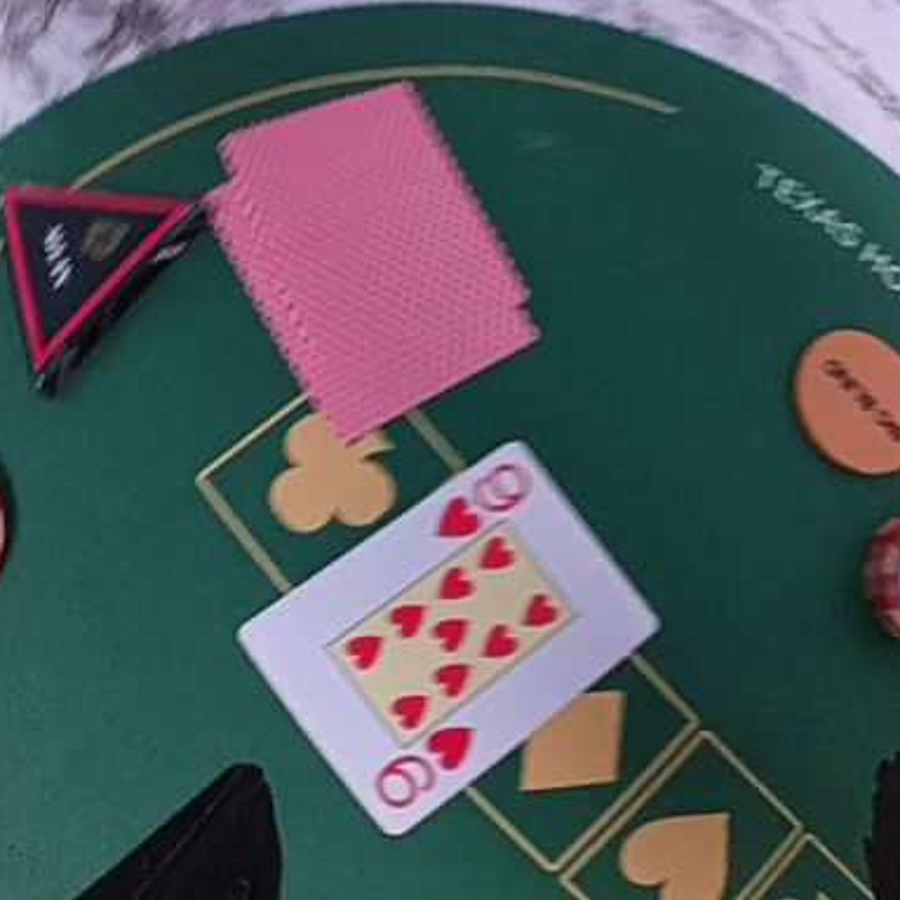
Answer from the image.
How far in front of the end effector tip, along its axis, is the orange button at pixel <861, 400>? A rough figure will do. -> 0.16 metres more.
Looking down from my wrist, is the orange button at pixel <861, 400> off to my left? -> No
